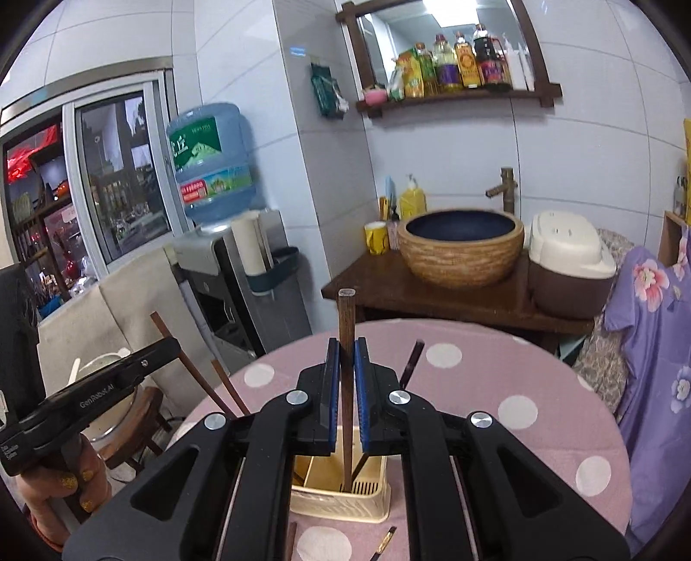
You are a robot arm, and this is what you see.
Q1. What is the true 3D distance from point (317, 240) to point (400, 433)? Use cm.
A1. 79.5

Q2. Please tell me the depth of point (400, 433) as seen from the camera. Use cm.
A2. 6.9

Q3. Give the depth of point (435, 271) relative to the camera. Use cm.
A3. 64.1

Q4. Q: distance between point (232, 197) and point (193, 244)? Use cm.
A4. 19.5

Q5. what is distance of point (301, 201) to the camera
Use cm.
A5. 79.8

Q6. Measure the straight-line distance from point (301, 201) to point (435, 271). Use cm.
A6. 45.4

Q7. Check if point (379, 227) is closer to camera than point (232, 197). Yes or no?
A7. no

